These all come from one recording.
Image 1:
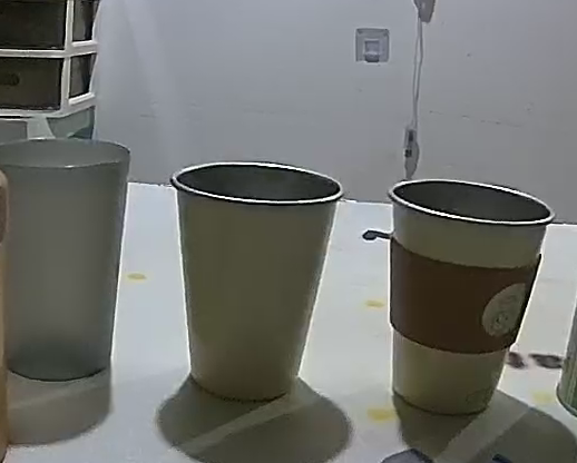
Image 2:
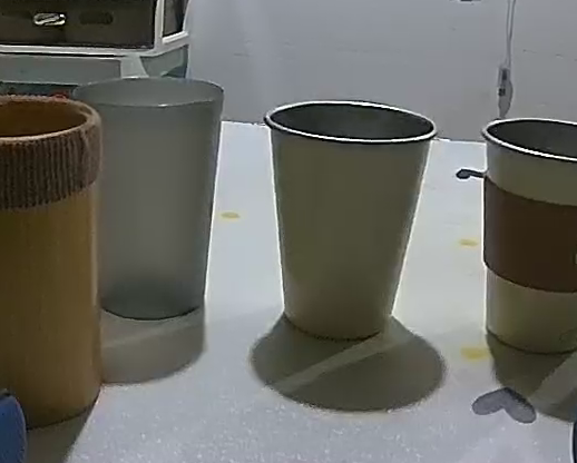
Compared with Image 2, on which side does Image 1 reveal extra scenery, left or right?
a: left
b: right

b

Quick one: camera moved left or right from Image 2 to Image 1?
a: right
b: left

a

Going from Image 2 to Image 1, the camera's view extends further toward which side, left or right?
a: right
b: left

a

